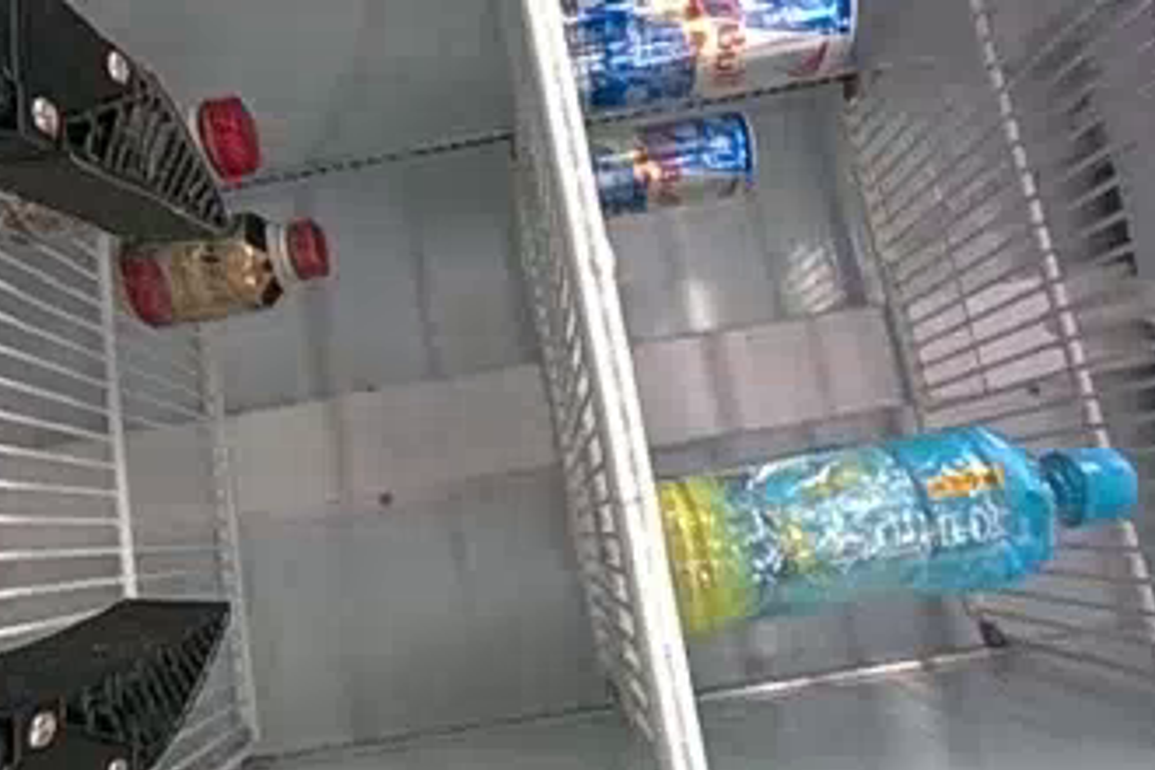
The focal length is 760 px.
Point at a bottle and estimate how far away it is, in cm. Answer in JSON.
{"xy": [925, 516], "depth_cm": 29.7}
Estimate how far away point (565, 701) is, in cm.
59.2
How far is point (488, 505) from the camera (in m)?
0.628
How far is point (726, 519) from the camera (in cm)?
30.4
